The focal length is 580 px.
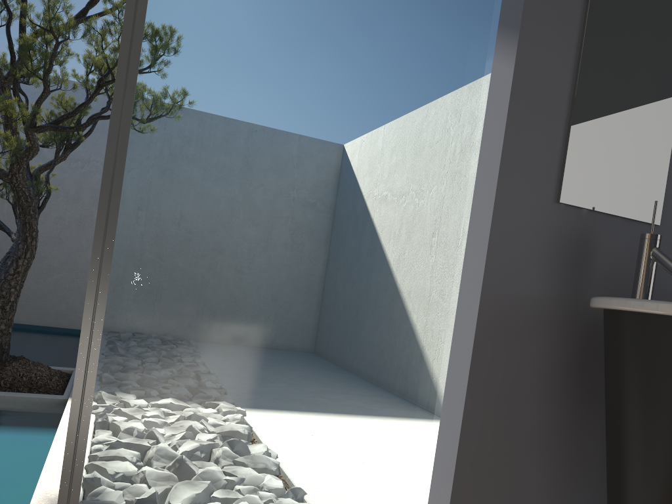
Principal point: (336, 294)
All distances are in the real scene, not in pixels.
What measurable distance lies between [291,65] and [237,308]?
580 mm

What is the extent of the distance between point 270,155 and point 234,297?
0.34m

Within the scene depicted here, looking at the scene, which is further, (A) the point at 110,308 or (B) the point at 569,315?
(B) the point at 569,315

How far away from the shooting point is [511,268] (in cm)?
147

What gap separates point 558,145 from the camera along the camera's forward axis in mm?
1495

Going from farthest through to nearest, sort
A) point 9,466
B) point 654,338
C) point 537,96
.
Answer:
point 9,466
point 537,96
point 654,338

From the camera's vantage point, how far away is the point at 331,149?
1.40 m

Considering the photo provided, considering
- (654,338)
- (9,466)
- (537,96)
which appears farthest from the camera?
(9,466)

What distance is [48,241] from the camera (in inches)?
255

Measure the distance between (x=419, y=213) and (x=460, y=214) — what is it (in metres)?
0.12

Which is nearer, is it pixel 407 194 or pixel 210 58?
pixel 210 58

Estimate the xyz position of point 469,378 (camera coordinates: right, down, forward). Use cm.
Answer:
(33, 21, 145)

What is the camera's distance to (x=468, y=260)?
151cm

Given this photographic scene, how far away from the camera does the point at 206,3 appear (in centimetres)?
128

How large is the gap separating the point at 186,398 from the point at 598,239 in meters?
1.14

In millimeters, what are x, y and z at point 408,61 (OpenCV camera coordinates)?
(182, -586, 1460)

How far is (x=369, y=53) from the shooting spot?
1.42 meters

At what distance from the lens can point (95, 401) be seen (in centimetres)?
126

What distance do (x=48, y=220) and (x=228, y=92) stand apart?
19.5ft

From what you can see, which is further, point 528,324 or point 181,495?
point 528,324

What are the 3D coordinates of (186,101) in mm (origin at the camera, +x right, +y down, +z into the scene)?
(-330, -426, 1283)

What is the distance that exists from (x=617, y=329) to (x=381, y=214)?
0.60 meters

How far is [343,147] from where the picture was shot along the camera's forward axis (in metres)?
1.42
